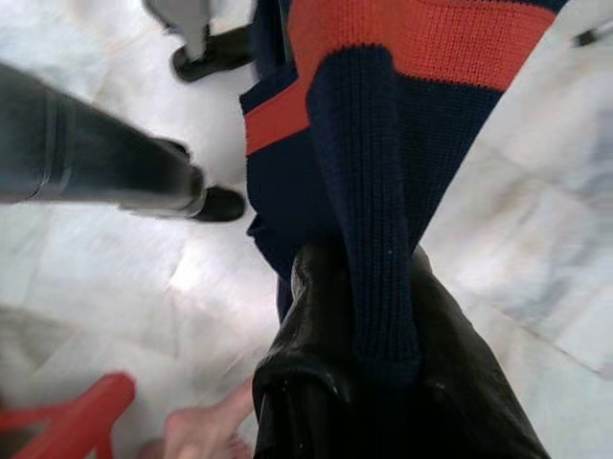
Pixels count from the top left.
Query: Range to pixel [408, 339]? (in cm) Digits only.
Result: 5.8
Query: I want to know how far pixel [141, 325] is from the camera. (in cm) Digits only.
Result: 77.1
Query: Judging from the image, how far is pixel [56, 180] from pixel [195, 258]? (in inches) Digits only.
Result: 19.6
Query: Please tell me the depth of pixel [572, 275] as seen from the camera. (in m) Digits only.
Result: 0.797
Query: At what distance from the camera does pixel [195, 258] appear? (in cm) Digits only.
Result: 75.7
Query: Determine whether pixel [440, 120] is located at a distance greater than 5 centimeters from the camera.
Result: yep
